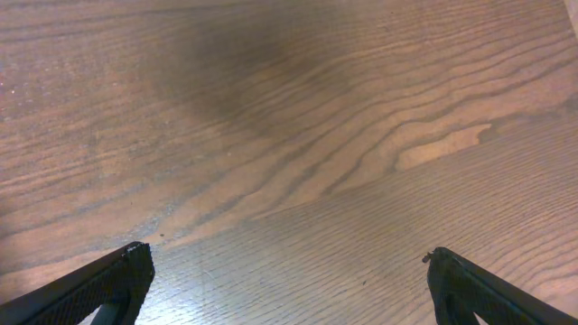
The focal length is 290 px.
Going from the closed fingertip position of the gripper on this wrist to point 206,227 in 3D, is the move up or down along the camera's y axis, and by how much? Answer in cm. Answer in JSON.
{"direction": "down", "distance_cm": 2.1}

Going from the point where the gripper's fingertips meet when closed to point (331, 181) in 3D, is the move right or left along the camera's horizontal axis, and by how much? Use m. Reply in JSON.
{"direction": "right", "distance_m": 0.042}

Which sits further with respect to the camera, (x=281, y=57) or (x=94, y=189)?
(x=281, y=57)

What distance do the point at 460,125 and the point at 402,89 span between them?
2.87 inches

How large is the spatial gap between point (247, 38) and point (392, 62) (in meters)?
0.145

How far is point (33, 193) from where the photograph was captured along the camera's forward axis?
223mm

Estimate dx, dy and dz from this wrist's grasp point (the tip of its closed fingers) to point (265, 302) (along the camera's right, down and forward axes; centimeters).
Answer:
(-1.7, 8.6, 15.4)

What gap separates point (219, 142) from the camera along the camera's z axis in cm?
25.3

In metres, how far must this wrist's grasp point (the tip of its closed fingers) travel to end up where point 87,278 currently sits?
0.055

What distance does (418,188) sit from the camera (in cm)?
28.6

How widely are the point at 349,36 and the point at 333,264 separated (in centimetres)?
21.7

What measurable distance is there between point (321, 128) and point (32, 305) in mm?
235

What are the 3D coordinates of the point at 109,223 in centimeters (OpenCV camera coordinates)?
(-14.1, 4.9, 23.2)

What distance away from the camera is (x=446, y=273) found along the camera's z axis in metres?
0.086

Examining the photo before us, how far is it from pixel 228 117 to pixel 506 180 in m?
0.292

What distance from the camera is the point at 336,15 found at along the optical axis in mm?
285

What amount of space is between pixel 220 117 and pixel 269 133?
0.045m

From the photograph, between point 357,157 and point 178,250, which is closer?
point 178,250

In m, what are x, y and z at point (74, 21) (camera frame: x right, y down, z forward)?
(-0.175, -0.116, 0.239)

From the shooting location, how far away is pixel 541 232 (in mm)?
309

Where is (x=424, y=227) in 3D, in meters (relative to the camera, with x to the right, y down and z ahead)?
(0.134, 0.064, 0.283)

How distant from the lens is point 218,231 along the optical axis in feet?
0.809

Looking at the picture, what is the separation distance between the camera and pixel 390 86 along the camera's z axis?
0.949 feet

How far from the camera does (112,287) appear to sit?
0.248 ft

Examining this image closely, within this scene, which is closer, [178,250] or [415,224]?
[178,250]
